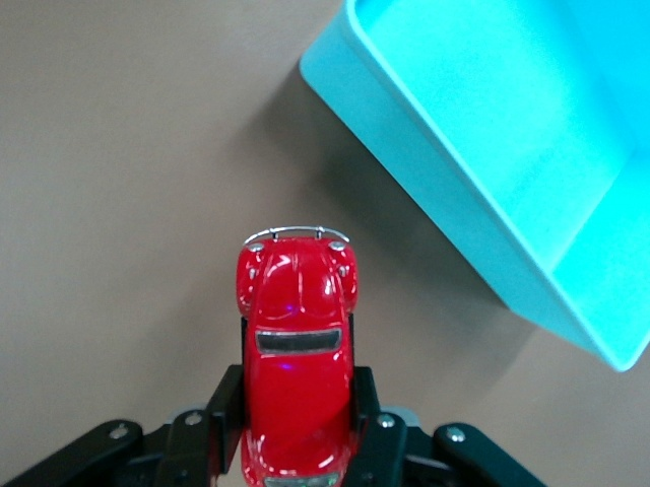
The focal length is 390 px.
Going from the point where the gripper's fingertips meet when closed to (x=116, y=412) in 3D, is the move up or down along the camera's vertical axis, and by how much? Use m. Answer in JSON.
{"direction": "down", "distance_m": 0.049}

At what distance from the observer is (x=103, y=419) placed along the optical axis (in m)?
0.250

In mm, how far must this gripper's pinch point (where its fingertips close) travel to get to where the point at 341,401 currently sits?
39

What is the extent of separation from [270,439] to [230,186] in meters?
0.171

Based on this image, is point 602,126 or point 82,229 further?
point 602,126

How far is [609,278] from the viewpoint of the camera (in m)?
0.336

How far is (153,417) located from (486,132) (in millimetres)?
333

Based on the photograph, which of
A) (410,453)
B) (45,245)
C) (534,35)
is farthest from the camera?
(534,35)

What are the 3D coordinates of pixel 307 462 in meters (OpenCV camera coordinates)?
(-0.006, 0.070, 0.126)

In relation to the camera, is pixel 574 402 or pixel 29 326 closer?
pixel 29 326

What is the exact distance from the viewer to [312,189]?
0.278 metres

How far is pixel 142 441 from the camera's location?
0.363 feet

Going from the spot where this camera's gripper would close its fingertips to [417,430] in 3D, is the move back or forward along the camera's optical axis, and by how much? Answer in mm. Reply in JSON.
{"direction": "back", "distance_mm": 46}

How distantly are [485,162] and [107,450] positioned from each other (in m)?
0.324

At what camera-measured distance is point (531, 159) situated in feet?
1.147

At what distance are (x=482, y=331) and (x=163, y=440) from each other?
1.045 ft

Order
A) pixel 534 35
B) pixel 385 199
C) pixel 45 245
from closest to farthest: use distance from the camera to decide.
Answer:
pixel 45 245 → pixel 385 199 → pixel 534 35

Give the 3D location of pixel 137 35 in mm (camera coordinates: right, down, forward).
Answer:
(-109, -121, 223)

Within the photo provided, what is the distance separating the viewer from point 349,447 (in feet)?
0.432

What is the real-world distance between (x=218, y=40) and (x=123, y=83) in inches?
2.46

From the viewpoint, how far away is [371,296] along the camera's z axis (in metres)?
0.312

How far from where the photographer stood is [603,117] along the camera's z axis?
37.3 centimetres

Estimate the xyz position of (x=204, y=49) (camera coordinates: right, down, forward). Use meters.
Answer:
(-0.075, -0.119, 0.238)

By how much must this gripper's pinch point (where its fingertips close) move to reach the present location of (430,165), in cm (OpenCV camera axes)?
(6.9, -10.5, 5.9)

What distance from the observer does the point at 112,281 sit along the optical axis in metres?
0.239

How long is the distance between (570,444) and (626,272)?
0.244 m

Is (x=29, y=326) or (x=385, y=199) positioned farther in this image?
(x=385, y=199)
